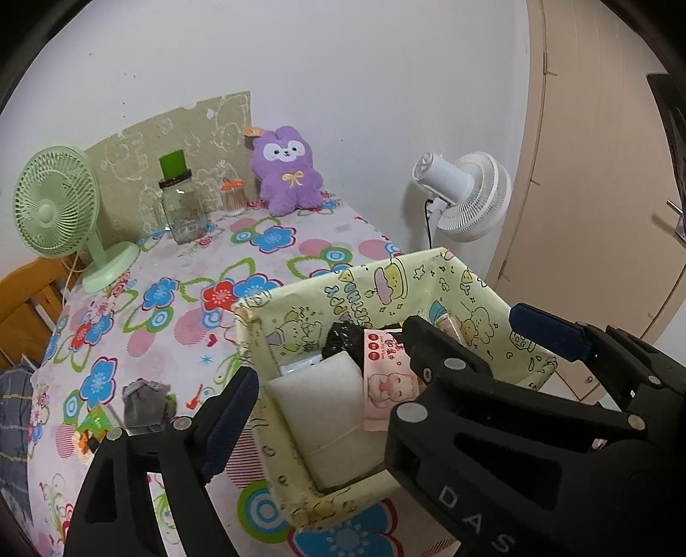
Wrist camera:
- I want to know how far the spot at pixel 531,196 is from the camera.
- Roughly 866 mm from the viewpoint.
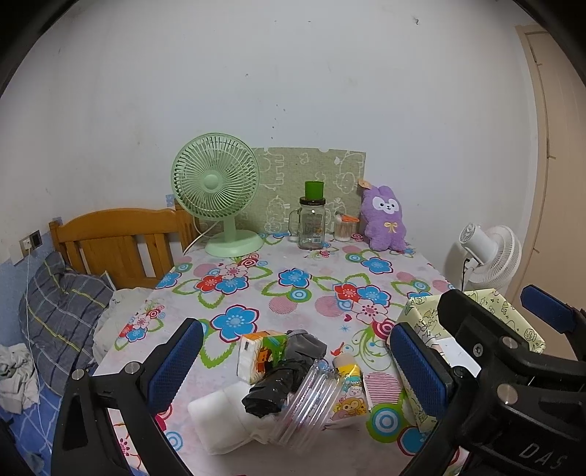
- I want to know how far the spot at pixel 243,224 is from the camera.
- Roughly 751 mm from the viewpoint.
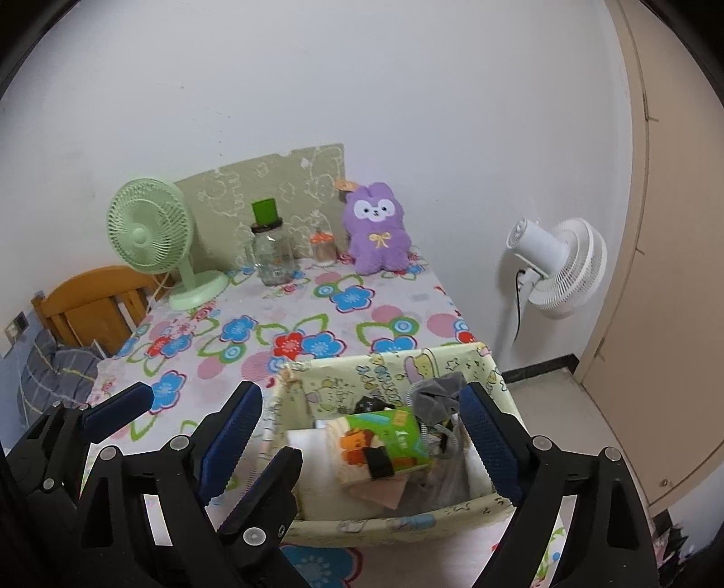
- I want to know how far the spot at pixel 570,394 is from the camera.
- Roughly 1024 mm from the viewpoint.
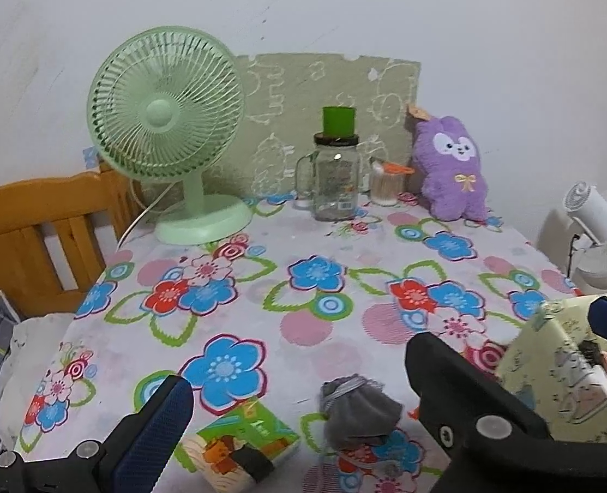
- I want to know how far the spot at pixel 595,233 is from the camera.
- Roughly 587 mm from the viewpoint.
